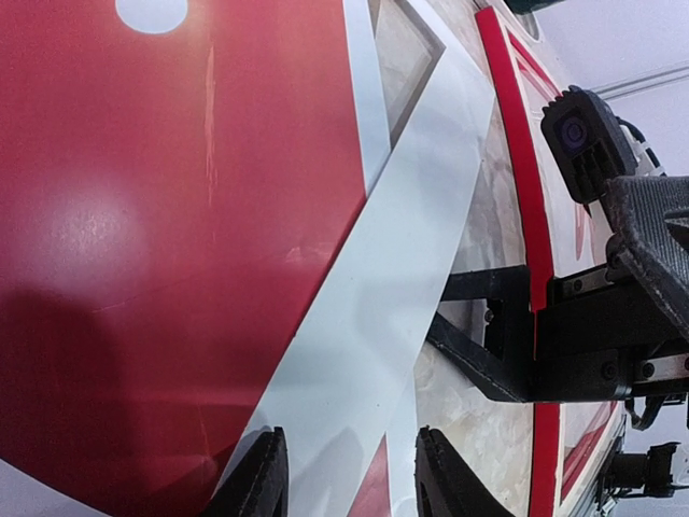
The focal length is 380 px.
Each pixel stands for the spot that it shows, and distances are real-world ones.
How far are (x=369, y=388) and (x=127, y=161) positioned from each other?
10.1 cm

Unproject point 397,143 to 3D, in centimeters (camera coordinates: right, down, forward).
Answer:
(2.3, -5.0, 16.0)

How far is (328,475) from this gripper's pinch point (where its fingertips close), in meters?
0.022

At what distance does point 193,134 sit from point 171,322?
0.050m

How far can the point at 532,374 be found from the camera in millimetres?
165

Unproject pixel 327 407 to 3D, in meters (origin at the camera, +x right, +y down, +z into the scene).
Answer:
(-0.005, 0.045, 0.110)

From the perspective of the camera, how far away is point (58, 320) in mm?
67

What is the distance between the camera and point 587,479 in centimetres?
36.6

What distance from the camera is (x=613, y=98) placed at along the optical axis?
697mm

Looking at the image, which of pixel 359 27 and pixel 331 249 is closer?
pixel 331 249

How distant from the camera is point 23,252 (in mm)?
63

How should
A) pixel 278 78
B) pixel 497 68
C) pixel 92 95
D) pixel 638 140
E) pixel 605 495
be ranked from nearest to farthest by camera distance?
pixel 92 95 < pixel 278 78 < pixel 638 140 < pixel 497 68 < pixel 605 495

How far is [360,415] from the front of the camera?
0.389 feet

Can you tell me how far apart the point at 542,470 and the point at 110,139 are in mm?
310

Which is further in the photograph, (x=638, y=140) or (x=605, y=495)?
(x=605, y=495)

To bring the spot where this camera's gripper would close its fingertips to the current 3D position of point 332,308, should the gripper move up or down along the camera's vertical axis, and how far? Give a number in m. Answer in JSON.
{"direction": "up", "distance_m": 0.035}

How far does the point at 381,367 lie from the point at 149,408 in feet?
0.257

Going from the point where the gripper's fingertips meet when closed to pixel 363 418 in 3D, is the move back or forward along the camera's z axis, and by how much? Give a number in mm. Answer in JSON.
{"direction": "forward", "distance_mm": 25}

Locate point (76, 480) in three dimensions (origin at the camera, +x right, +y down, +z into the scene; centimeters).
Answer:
(-6.1, 5.1, 6.1)

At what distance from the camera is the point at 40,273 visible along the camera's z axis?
6.5 cm

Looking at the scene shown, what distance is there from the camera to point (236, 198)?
0.102 metres

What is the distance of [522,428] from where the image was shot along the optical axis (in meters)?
0.220

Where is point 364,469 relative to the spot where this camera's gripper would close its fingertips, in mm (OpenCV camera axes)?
(5, 21, 22)

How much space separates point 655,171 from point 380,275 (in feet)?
0.455

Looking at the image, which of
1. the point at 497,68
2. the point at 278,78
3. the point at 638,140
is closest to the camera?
the point at 278,78

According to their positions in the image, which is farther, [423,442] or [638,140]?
[638,140]

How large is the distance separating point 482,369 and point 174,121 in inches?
5.79
